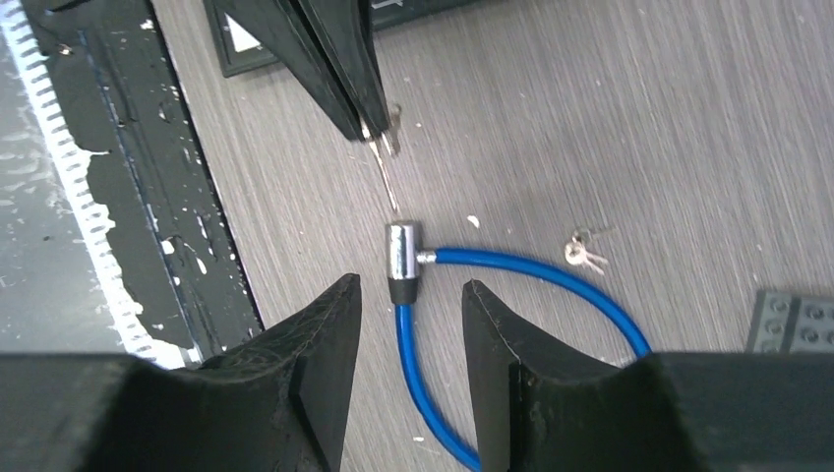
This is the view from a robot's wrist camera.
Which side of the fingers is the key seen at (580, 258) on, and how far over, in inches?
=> right 5 in
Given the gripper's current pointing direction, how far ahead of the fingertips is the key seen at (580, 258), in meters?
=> 0.11 m
